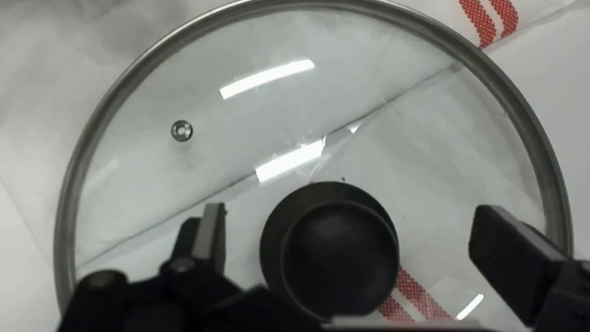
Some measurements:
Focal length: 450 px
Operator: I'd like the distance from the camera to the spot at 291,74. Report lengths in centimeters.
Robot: The spot at 291,74 sits about 23.8 centimeters away.
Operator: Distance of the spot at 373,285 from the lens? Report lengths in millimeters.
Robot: Roughly 194 millimeters from the viewpoint.
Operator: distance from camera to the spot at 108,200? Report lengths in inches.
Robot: About 8.8 inches from the camera.
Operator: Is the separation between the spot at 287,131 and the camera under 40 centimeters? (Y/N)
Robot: Y
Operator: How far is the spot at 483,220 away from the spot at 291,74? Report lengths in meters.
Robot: Roughly 0.123 meters.
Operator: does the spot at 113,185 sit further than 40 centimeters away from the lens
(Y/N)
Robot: N
